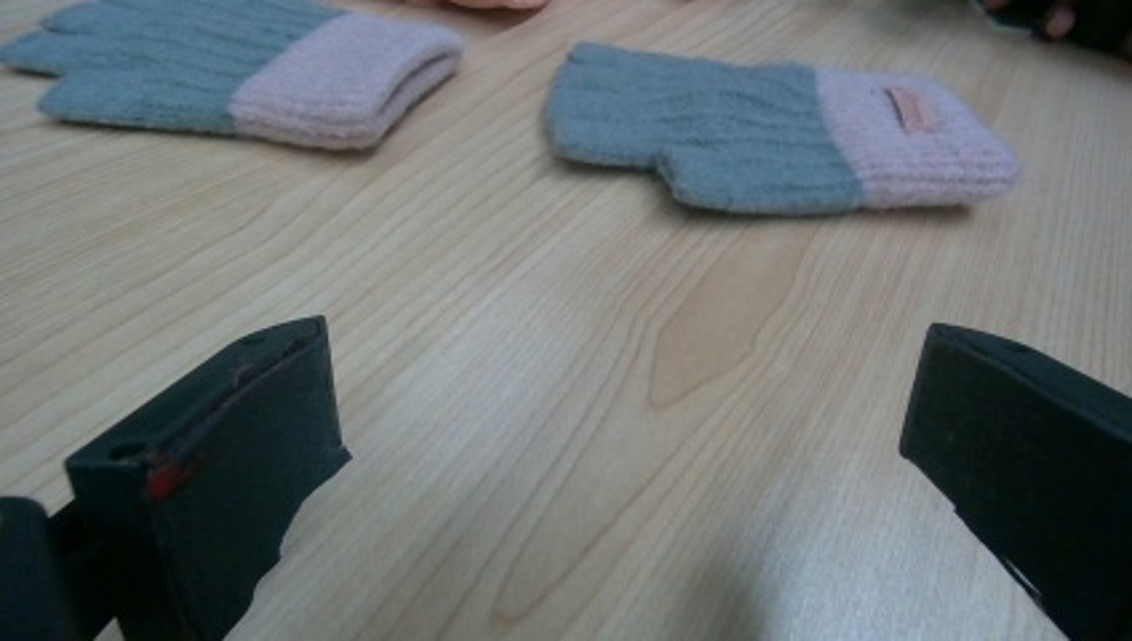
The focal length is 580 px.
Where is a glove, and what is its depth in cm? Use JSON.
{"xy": [772, 140], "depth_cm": 20.2}
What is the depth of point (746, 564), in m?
0.117
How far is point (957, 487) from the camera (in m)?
0.081
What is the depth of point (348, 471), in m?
0.123
